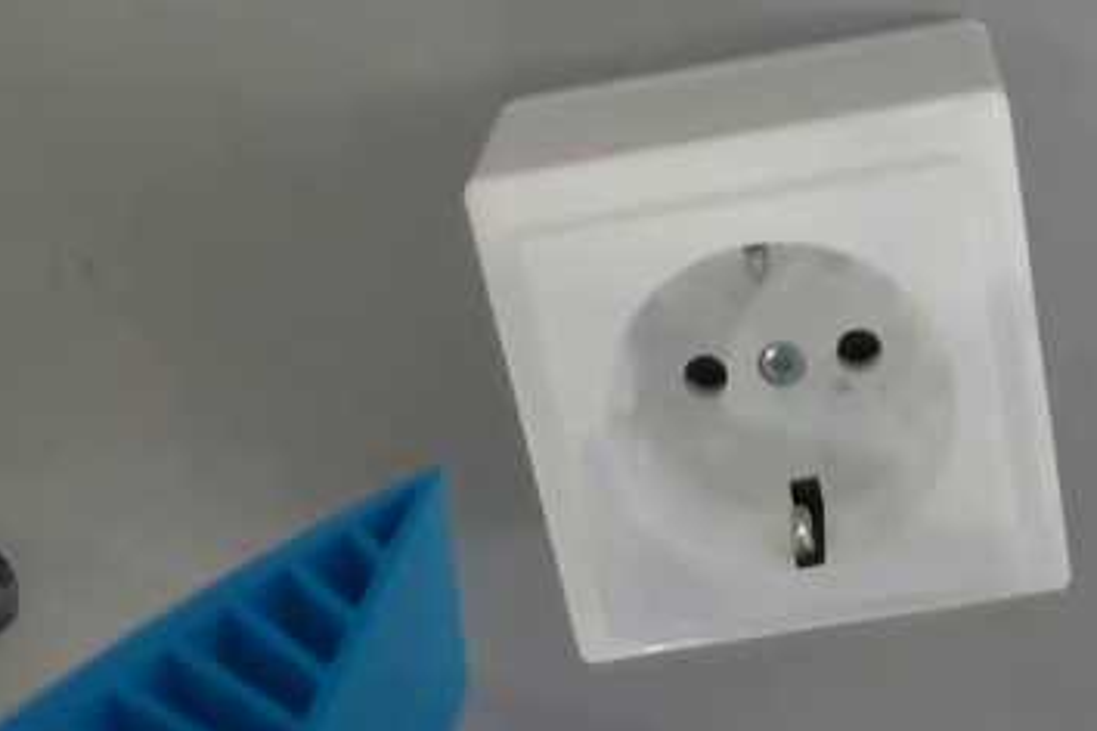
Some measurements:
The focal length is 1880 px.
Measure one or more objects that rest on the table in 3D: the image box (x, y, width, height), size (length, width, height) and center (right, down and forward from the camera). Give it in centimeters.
white power socket: [468, 22, 601, 638]; [5.9, 5.8, 5.1]; [2.9, -0.5, 22.9] cm

